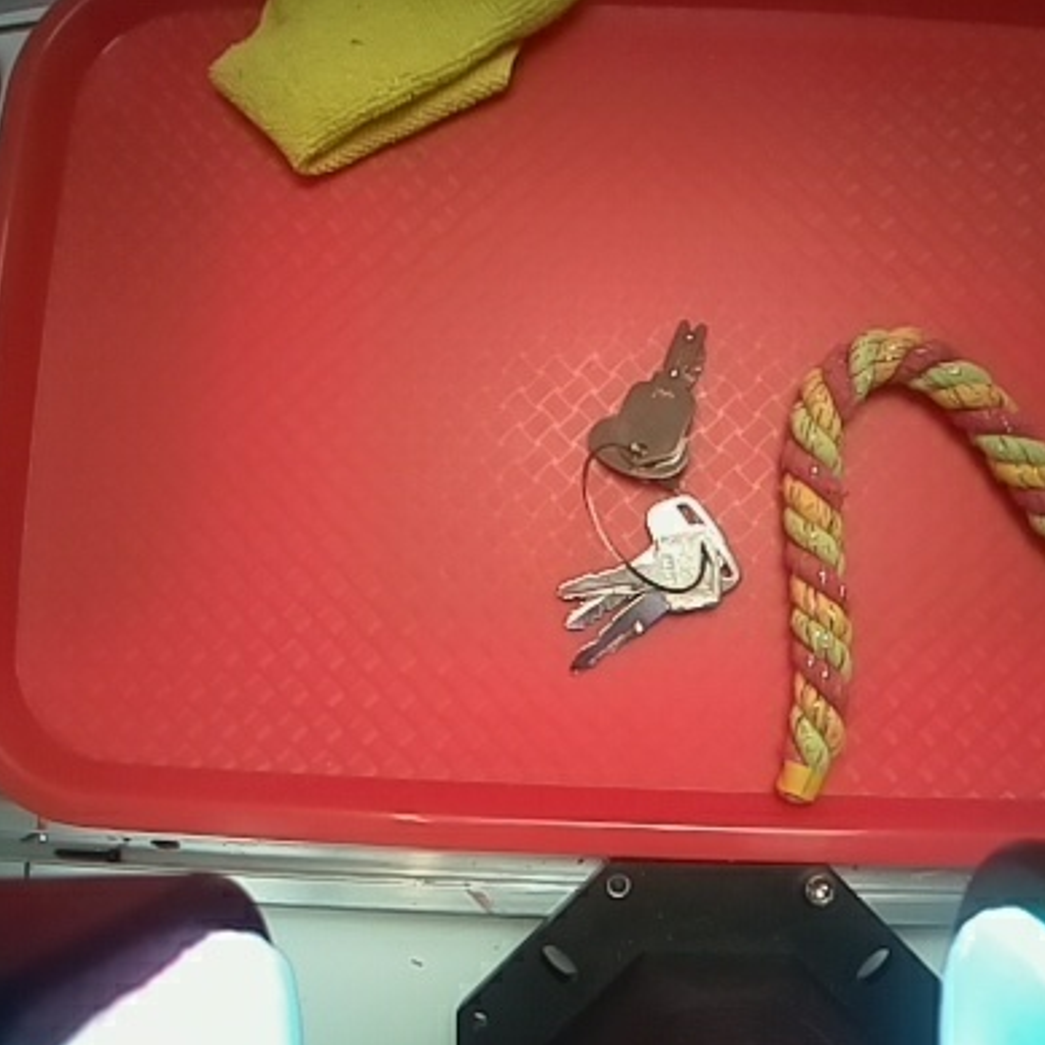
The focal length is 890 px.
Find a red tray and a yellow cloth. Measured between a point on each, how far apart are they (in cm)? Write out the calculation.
Red tray: pixel (312, 490), depth ≈ 29.3 cm
Yellow cloth: pixel (393, 44), depth ≈ 28.2 cm
Difference in the image plane ≈ 14.9 cm
Depth difference = 29.3 - 28.2 = 1.1 cm
Total distance = √(difference in the image plane² + depth difference²) = √(14.9² + 1.1²) = 14.9 cm
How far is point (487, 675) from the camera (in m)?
0.287
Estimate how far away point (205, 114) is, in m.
0.302
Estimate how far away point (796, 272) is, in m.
0.292
